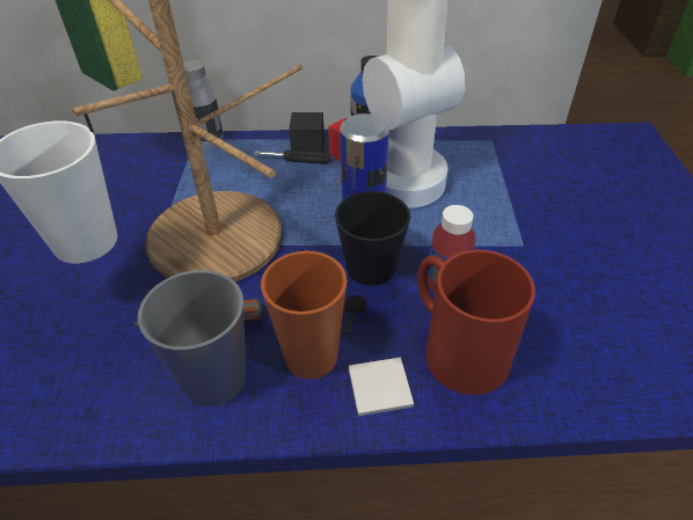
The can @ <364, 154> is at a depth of 60 cm.
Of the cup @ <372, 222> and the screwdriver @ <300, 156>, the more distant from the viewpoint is the screwdriver.
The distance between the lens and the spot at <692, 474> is 118 cm.
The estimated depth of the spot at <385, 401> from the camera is 51 cm.
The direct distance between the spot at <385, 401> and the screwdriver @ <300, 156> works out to 38 cm.
